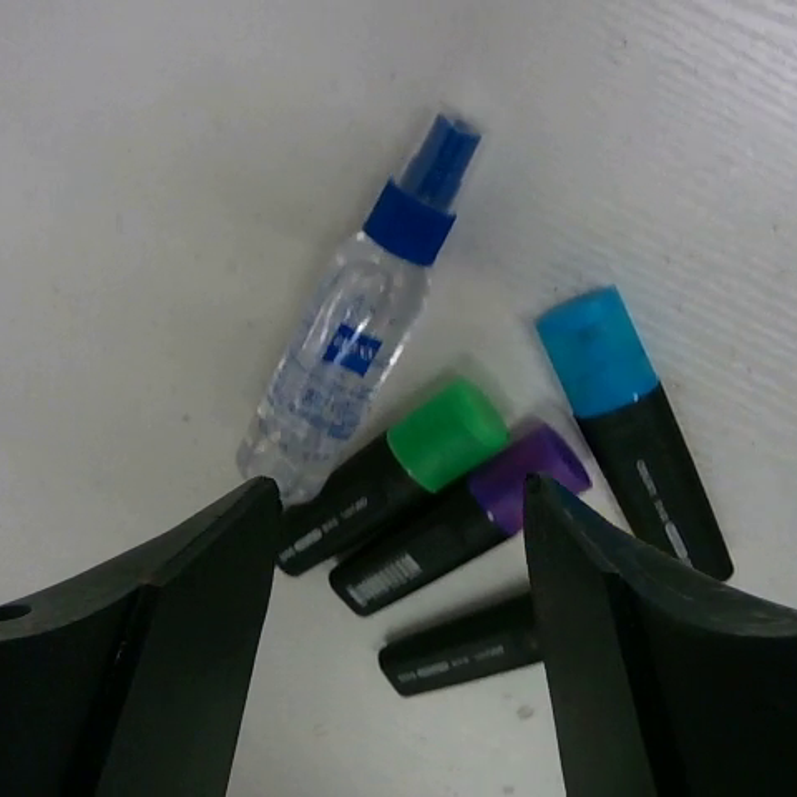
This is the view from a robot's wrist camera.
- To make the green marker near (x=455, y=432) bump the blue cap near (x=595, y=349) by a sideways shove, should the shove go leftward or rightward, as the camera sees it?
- Rightward
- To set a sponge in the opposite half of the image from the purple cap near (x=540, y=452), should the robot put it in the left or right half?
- Left
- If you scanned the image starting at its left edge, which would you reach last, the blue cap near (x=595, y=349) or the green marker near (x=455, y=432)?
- The blue cap
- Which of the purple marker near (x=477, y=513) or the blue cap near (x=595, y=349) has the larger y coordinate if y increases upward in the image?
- The blue cap
